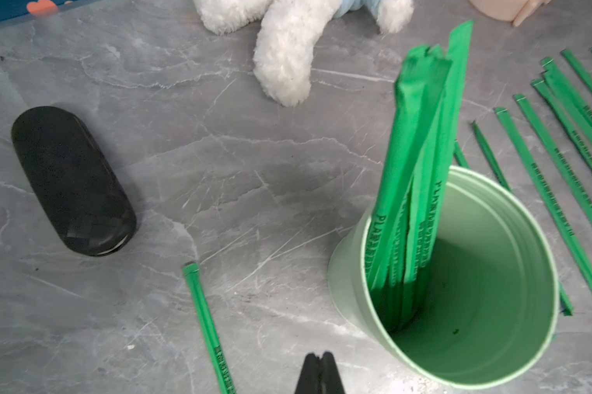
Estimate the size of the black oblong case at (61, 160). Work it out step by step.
Physical size ≈ 16.7 cm
Edge pixels: (31, 108), (113, 252)
Size in pixels = √((113 − 31)² + (252 − 108)²) = 166 px
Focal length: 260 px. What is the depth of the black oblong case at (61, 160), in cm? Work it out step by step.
Distance = focal length × physical size ÷ size in pixels = 260 × 16.7 ÷ 166 = 26.2 cm
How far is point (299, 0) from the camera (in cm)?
26.6
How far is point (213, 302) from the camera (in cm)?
26.3
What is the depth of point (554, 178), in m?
0.320
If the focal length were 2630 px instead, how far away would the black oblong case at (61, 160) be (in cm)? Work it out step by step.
Distance = focal length × physical size ÷ size in pixels = 2630 × 16.7 ÷ 166 = 264.6 cm
